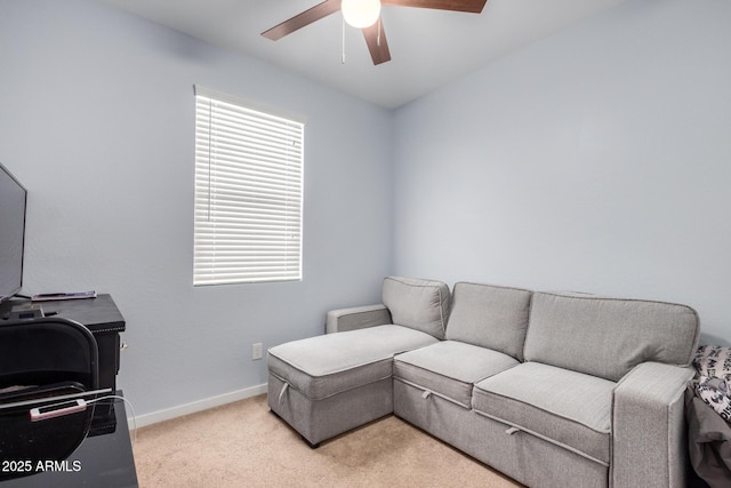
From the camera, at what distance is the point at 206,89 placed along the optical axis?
7.96ft

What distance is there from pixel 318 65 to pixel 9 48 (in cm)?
182

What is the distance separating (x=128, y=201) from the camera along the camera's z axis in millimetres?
2182

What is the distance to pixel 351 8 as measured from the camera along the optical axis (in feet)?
5.19

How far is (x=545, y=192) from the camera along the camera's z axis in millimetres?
2480

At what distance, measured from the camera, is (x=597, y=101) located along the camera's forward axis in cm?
223

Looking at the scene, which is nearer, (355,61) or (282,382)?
(282,382)

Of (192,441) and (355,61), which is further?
(355,61)

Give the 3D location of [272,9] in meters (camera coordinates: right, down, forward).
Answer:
(-0.57, -1.43, 2.12)

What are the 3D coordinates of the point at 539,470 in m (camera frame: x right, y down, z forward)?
(0.82, 1.06, 1.62)

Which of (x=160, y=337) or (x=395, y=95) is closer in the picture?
(x=160, y=337)

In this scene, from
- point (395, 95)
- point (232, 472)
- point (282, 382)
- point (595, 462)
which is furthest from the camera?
point (395, 95)

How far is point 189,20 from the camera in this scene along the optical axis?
7.33 ft

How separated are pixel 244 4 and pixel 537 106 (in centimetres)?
208

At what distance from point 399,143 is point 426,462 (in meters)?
2.82

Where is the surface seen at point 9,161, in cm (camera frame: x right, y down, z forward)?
(-189, -44, 184)

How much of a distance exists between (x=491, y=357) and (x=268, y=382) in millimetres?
1513

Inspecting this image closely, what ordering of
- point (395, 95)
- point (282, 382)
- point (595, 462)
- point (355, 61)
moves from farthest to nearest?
point (395, 95) → point (355, 61) → point (282, 382) → point (595, 462)

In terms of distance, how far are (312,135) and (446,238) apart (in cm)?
150

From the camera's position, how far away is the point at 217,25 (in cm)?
228

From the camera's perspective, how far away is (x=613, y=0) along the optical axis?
2080mm

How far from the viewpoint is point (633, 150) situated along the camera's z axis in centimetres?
208

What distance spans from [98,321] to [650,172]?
2.85 meters
